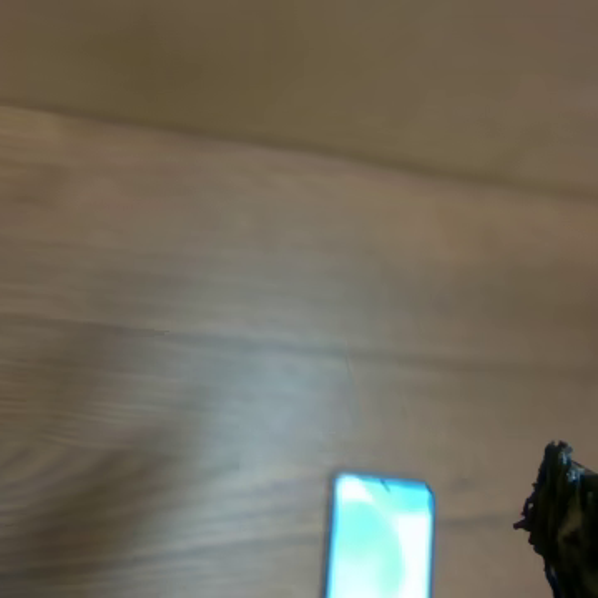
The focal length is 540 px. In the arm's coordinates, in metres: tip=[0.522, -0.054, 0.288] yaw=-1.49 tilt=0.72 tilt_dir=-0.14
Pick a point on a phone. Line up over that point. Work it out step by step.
Phone: at (381, 520)
Where the gripper would land: (158, 448)
Gap right in the picture: about 0.160 m
Gap up in the picture: about -0.049 m
Picture right, in the arm's axes = (cos(yaw), sin(yaw)) = (cos(-1.49), sin(-1.49)) = (0.081, -0.997)
Picture up, in the arm's axes = (-sin(yaw), cos(yaw)) = (0.997, 0.081)
Move = gap right * picture right + gap up * picture up = 0.160 * (0.081, -0.997) + (-0.049) * (0.997, 0.081) = (-0.036, -0.163) m
Target = tip + move = (0.522, -0.054) + (-0.036, -0.163) = (0.486, -0.217) m
Distance to move = sqrt((-0.036)^2 + (-0.163)^2) = 0.167 m
Already lined up (within 0.02 m)? 0.167 >= 0.02, so no
